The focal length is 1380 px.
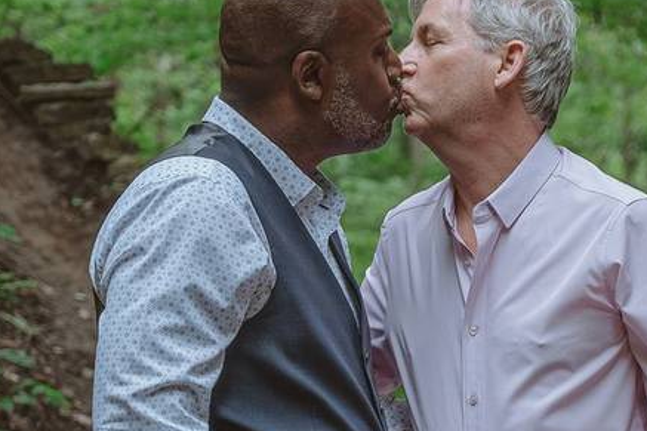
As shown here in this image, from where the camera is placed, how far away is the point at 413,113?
250 cm

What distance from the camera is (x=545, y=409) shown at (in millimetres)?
2288

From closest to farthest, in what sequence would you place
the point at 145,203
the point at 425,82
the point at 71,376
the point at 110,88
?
the point at 145,203 → the point at 425,82 → the point at 71,376 → the point at 110,88

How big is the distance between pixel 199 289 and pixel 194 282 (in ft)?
0.04

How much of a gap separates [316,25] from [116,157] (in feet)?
26.6

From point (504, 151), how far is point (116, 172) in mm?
7725

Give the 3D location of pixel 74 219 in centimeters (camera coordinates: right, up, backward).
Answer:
(-170, -3, -958)

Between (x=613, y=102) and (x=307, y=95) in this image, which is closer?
(x=307, y=95)

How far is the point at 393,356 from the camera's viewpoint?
2622mm

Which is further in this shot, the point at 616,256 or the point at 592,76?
the point at 592,76

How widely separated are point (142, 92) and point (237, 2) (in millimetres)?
14647

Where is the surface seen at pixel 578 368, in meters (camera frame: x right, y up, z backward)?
(0.43, -0.26, -2.30)

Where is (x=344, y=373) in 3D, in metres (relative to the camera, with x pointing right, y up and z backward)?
(0.03, -0.25, -2.14)

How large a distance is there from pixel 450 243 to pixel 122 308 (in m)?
0.79

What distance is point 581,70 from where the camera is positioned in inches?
562

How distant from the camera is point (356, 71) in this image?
7.34 ft

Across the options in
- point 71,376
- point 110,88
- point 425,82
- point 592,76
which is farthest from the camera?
point 592,76

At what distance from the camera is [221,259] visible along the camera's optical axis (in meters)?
1.98

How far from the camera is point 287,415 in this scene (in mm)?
2058

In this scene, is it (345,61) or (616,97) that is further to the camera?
(616,97)

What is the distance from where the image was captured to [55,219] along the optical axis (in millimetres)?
9458

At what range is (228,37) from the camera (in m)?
2.23

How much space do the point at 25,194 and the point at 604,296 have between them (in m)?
7.69
